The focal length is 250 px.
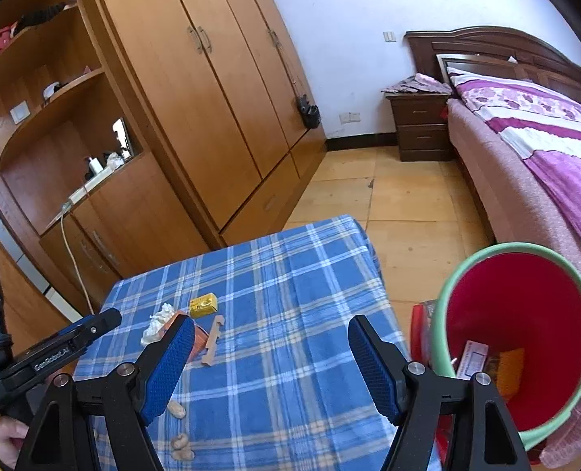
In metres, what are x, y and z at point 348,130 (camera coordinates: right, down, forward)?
(0.523, -0.937, 2.026)

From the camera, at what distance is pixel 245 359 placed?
0.268 m

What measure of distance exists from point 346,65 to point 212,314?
2.062 m

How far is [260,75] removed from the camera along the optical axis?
118.1 centimetres

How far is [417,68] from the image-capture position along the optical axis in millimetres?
1412

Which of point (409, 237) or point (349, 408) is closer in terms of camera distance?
point (349, 408)

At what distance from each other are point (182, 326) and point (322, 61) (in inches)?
85.92

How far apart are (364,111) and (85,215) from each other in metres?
2.052

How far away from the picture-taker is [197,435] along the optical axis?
0.195 meters

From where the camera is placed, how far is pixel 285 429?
7.45 inches

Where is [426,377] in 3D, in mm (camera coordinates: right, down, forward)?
(47, 46, 64)

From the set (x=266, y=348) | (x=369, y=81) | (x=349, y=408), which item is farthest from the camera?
(x=369, y=81)

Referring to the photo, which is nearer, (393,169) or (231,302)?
(231,302)

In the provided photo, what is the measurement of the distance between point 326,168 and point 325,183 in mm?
264

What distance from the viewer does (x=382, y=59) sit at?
58.71 inches

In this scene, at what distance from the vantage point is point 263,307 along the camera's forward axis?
329mm

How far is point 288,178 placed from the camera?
4.837 feet
